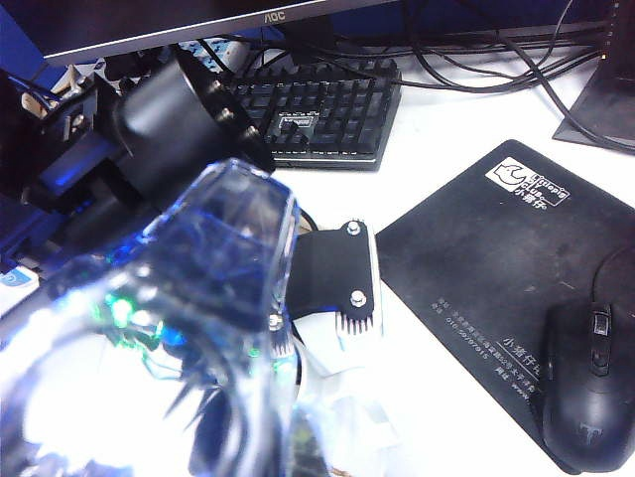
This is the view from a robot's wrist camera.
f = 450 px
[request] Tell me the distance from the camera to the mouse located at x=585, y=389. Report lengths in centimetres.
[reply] Approx. 29.8 centimetres
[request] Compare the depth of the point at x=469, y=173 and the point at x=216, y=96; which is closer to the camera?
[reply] The point at x=216, y=96
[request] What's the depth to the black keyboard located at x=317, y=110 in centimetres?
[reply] Approx. 51.9 centimetres
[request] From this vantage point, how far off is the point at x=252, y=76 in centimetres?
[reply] Approx. 58.2 centimetres
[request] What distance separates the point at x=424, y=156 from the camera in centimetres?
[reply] Approx. 49.8 centimetres
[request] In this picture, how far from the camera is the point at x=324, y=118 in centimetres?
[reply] Approx. 50.8 centimetres
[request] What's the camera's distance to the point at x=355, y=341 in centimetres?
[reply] Approx. 21.5 centimetres
